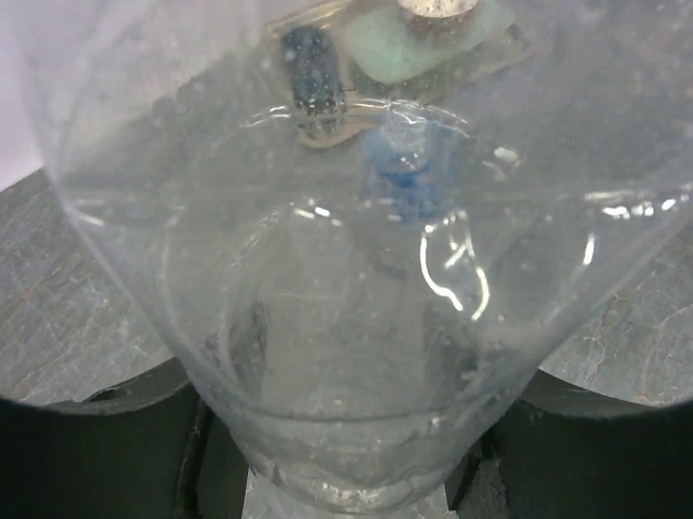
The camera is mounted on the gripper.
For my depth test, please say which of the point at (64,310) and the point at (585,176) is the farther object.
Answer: The point at (585,176).
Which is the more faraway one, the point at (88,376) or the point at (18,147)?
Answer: The point at (18,147).
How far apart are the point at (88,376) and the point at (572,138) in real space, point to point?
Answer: 69.5 cm.
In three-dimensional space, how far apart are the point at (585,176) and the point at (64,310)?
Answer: 70.5 cm.
